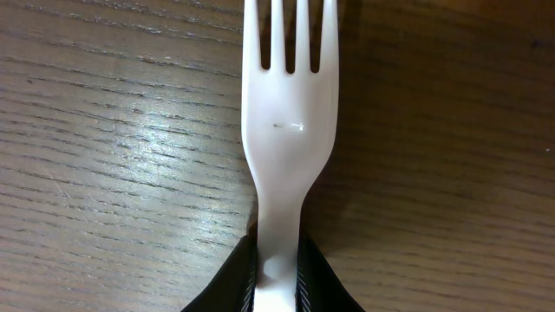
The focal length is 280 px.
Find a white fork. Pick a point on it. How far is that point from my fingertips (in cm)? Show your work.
Where the fingertips would meet: pixel (274, 258), depth ≈ 9.5 cm
White fork: pixel (290, 100), depth ≈ 7.4 cm
Forward = object depth - fingertip depth = 7.4 - 9.5 = -2.1 cm
Right of the fingertips ≈ 0.4 cm
Down from the fingertips ≈ -4.9 cm
Total distance = √(forward² + right² + down²) = √((-2.1)² + 0.4² + (-4.9)²) = 5.3 cm
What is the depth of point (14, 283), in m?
0.116
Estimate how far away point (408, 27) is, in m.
0.068
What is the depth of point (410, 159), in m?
0.081
